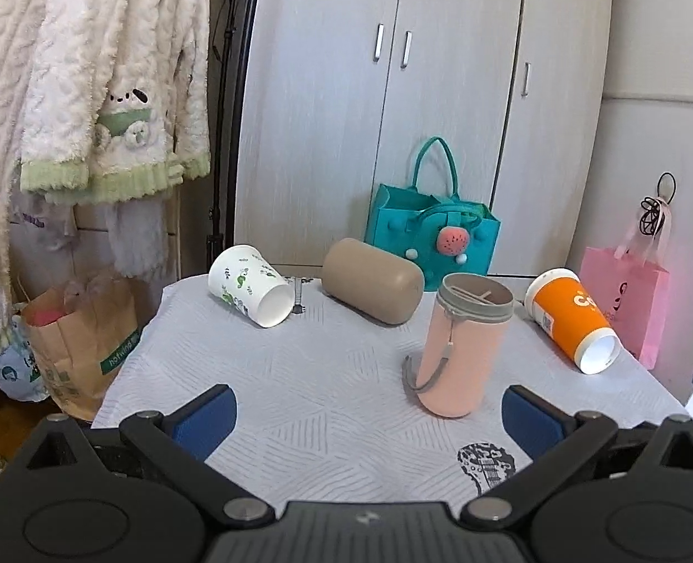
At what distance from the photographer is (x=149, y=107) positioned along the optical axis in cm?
61.6

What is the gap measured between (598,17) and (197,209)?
55.43 inches

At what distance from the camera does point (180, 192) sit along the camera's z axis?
43.88 inches

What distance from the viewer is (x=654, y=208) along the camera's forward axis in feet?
2.718

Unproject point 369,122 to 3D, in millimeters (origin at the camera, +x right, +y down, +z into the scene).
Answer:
(54, -395, 974)

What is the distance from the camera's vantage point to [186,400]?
1.007ft

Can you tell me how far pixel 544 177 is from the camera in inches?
43.90

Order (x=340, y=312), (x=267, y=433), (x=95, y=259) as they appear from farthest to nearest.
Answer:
(x=95, y=259)
(x=340, y=312)
(x=267, y=433)

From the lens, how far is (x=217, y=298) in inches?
18.45

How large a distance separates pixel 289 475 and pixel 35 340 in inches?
34.01

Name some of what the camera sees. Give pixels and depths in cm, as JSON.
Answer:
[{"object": "wardrobe", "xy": [416, 87], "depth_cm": 95.4}, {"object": "teal bag", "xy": [432, 235], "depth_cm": 90.2}, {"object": "pink cup", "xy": [457, 352], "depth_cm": 29.9}, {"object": "orange paper cup", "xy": [571, 321], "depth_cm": 43.7}, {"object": "pink bag", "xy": [633, 299], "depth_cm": 85.4}, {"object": "tan cup", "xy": [374, 280], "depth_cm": 45.4}]

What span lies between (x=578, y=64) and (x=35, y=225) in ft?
5.531

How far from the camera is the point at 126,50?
1.766 feet

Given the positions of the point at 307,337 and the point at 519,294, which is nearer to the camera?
the point at 307,337

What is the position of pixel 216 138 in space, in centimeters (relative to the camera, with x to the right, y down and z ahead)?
(-35.6, -39.0, 104.6)

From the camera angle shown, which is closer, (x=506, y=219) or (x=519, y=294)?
(x=506, y=219)

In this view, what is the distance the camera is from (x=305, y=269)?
3.615ft

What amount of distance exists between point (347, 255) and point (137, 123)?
44.9 centimetres
